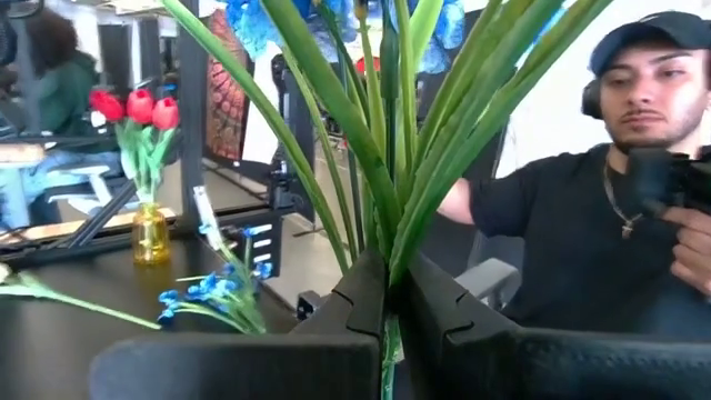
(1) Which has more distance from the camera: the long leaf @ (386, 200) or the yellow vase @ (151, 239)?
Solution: The yellow vase.
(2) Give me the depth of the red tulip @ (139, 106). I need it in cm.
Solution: 52.0 centimetres.
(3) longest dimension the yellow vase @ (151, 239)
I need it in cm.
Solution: 11.9 centimetres.
